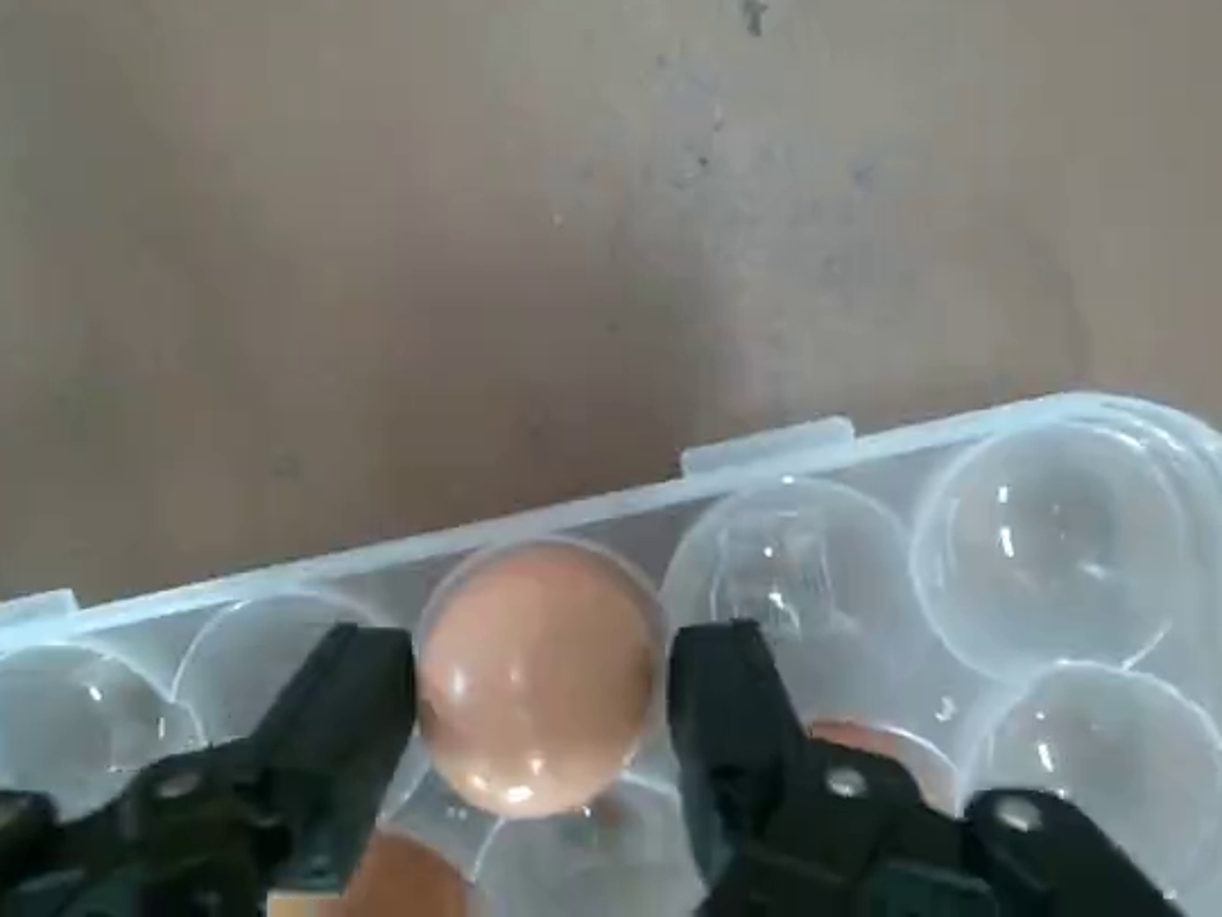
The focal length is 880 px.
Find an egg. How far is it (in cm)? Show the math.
Pixel: (539, 646)
Edge pixels: (538, 542), (538, 816)
Size in pixels = 816 - 542 = 274 px
Real size: about 4.2 cm
Distance from the camera = focal length * real size / size in pixels = 880 * 4.2 / 274 = 13.5 cm
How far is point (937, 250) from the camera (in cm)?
18.2
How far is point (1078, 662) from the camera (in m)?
0.17
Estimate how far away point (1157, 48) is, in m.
0.18
